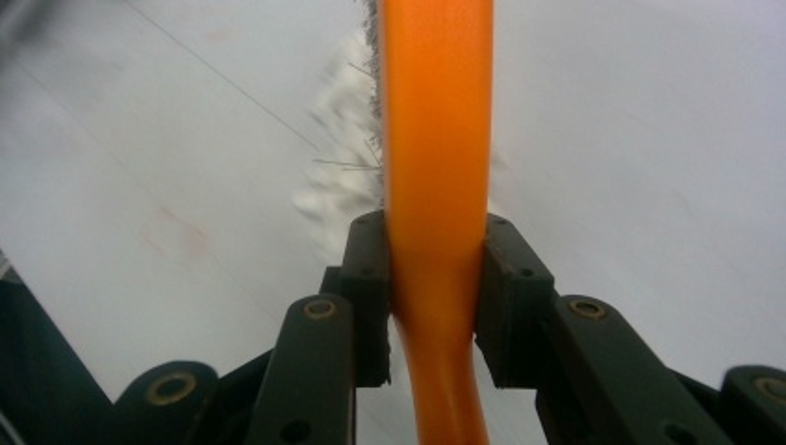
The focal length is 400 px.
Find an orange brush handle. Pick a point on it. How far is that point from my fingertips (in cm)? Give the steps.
Where the fingertips would meet: at (424, 245), depth ≈ 11.2 cm
Orange brush handle: at (434, 32), depth ≈ 7.8 cm
Ahead = object depth − fingertip depth = 7.8 − 11.2 = -3.4 cm
Right of the fingertips ≈ -0.1 cm
Down from the fingertips ≈ -4.3 cm
Total distance = √(ahead² + right² + down²) = √((-3.4)² + (-0.1)² + (-4.3)²) = 5.5 cm
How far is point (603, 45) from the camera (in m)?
0.21
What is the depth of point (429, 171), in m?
0.08
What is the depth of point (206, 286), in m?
0.24
